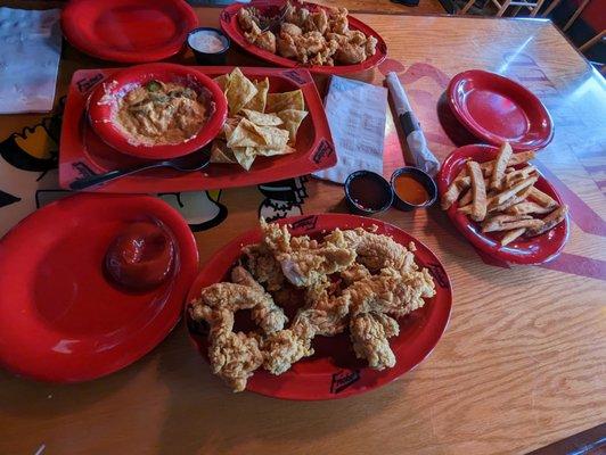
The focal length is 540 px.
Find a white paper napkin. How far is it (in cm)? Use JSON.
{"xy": [355, 126], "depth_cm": 73.0}
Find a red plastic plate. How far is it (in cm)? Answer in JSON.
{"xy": [214, 175], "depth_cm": 62.0}
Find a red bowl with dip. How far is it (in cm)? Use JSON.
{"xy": [140, 79], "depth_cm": 65.3}
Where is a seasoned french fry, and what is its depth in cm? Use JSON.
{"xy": [514, 224], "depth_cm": 65.1}
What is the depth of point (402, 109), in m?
0.76
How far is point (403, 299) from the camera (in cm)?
52.6
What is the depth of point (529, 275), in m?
0.65
